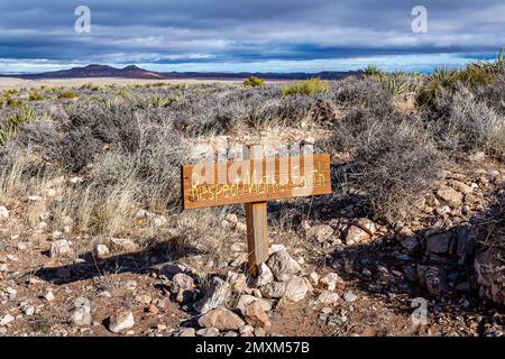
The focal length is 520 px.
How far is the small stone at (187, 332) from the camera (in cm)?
343.5
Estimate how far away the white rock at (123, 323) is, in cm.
355.3
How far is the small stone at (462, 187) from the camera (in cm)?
544.5
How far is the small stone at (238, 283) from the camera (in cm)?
397.7
